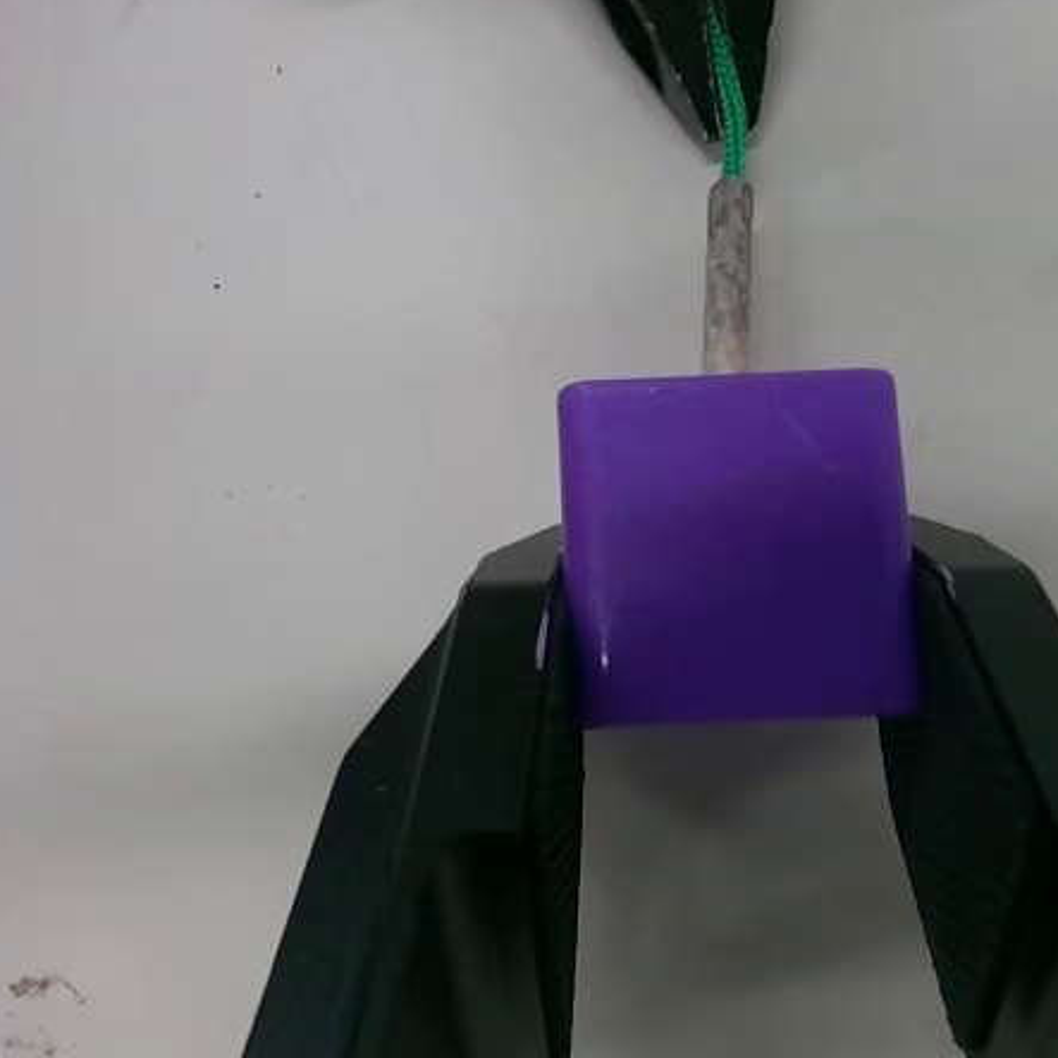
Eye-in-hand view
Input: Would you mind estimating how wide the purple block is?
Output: Close to 29 mm.
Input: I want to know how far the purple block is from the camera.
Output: Roughly 77 mm from the viewpoint.
